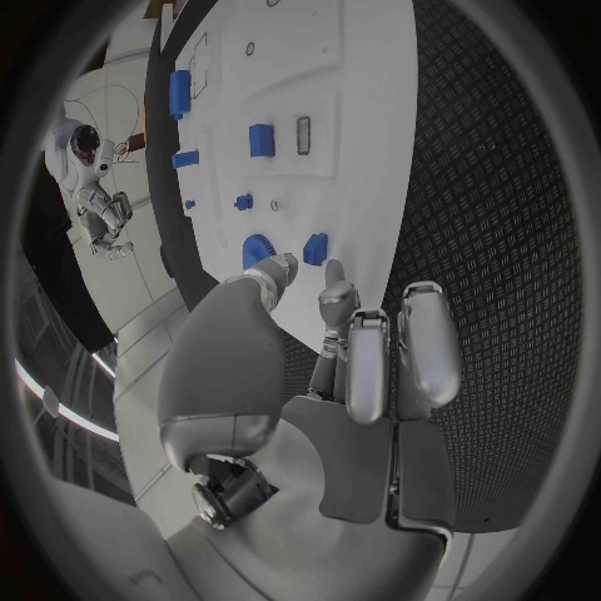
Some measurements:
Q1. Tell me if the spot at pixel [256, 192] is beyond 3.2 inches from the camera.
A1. yes

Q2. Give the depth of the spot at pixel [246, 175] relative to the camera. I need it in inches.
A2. 6.1 inches

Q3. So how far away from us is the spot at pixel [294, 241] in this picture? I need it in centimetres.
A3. 16.0 centimetres

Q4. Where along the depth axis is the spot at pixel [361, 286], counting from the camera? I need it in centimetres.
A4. 13.5 centimetres

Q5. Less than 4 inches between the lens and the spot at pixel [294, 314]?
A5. no

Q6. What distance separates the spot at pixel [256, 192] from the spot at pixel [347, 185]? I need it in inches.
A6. 4.0 inches

